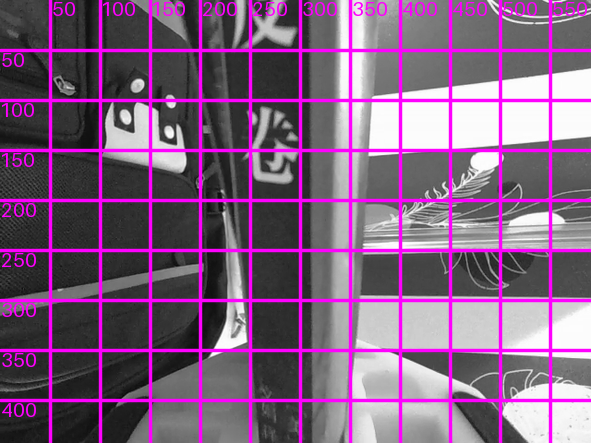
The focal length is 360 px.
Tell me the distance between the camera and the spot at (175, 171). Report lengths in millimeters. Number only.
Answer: 397
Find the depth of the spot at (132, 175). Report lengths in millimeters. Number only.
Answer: 325
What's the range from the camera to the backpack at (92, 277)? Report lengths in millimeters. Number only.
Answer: 273
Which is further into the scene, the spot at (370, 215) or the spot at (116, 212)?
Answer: spot at (370, 215)
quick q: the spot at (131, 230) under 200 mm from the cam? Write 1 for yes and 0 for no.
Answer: 0
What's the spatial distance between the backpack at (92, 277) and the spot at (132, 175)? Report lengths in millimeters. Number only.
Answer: 98
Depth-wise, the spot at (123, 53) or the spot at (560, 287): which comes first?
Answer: spot at (123, 53)
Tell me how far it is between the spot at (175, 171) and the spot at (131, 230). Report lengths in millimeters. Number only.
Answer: 100
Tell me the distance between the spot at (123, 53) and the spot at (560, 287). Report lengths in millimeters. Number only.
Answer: 820
